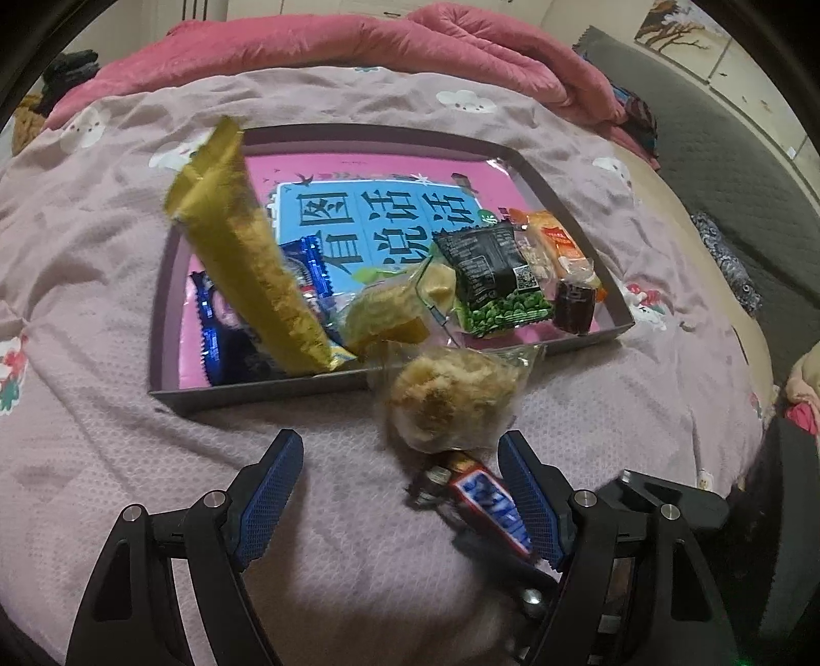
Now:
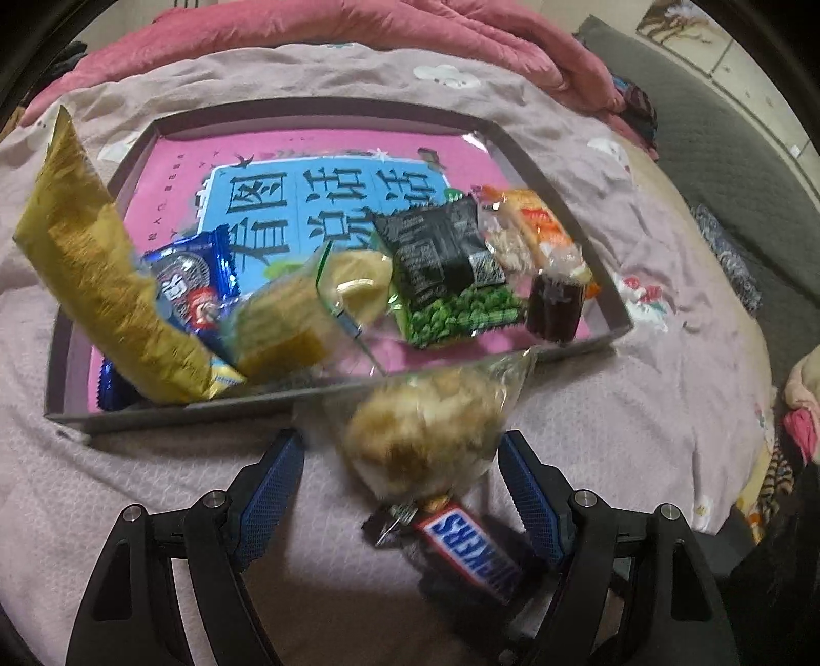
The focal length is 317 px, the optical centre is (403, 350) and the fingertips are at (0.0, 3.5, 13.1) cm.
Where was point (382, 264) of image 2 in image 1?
[449, 273]
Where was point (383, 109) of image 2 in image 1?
[418, 137]
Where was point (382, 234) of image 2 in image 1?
[444, 250]
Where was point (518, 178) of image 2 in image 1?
[538, 201]
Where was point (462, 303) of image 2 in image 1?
[507, 304]
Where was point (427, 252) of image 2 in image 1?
[482, 265]
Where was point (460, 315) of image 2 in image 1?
[506, 313]
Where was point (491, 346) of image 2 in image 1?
[525, 337]
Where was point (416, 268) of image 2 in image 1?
[475, 277]
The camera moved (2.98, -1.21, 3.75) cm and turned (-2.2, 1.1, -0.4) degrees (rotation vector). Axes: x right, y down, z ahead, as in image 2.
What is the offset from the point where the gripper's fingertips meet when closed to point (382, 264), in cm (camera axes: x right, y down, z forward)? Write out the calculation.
Match in image 1: (449, 273)
Lens distortion: small
With the camera's turn undone = (449, 273) rotated by (2.2, -1.1, 0.4) degrees = (444, 261)
Disparity in x = 444 - 382 = 62 px
Pixels from centre = 444 - 403 = 41 px
Depth = (focal length * move right - pixels from centre * move ahead) / disparity = (317 * 2.98 - 41 * 3.75) / 62 = (944.66 - 153.75) / 62 = 790.91 / 62 = 12.8 cm
Right of the camera = (x - centre x) * depth / focal length = (382 - 403) * 12.8 / 317 = -0.8 cm
Down from the camera = (y - centre y) * depth / focal length = (264 - 350) * 12.8 / 317 = -3.5 cm
Offset = (right, down, depth) - fingertips = (-0.8, -3.5, 12.8) - (0.0, 3.5, 13.1) = (-0.8, -7.0, -0.3) cm
Is that point where the fingertips would close? no
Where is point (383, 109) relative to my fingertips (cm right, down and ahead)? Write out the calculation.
Match in image 1: (418, 137)
Lens distortion: too large to triangulate
Depth by eye ≈ 20.3 cm
Right of the camera ≈ -1.6 cm
Down from the camera ≈ -19.7 cm
Offset = (right, down, depth) - fingertips = (-1.6, -19.7, 20.3) - (0.0, 3.5, 13.1) = (-1.6, -23.2, 7.2) cm
Is that point where the fingertips would close? no
